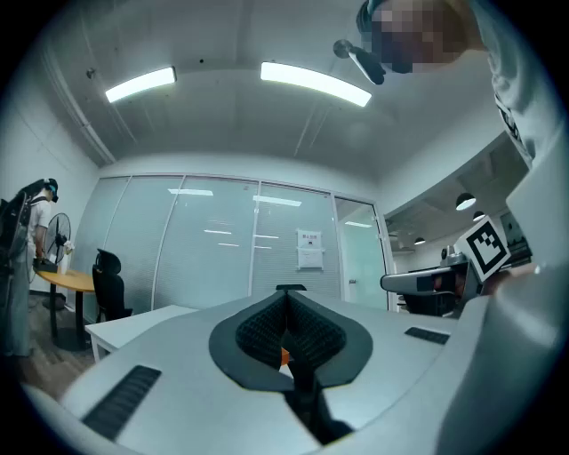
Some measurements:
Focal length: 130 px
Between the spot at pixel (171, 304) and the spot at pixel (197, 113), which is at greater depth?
spot at pixel (197, 113)
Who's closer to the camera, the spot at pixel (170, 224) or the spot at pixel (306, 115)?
spot at pixel (170, 224)
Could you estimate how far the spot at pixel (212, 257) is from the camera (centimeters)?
150
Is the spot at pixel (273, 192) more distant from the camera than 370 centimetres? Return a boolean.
False
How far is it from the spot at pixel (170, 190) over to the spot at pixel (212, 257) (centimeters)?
129
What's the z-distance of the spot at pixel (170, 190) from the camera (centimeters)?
166
